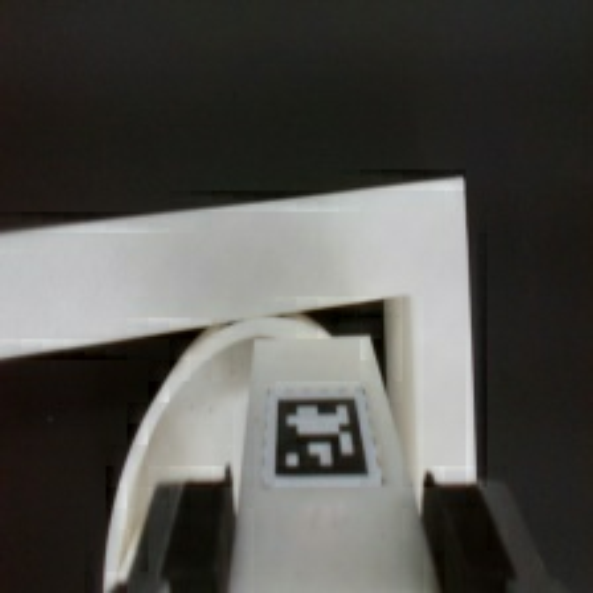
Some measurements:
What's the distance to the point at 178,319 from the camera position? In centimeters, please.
About 12.9 cm.
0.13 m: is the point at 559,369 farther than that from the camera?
Yes.
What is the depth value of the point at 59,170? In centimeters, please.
About 15.2 cm.
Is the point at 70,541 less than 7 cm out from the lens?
No.
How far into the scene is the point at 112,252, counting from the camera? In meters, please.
About 0.126 m.
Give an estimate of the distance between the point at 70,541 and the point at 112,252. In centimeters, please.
About 7.2 cm.
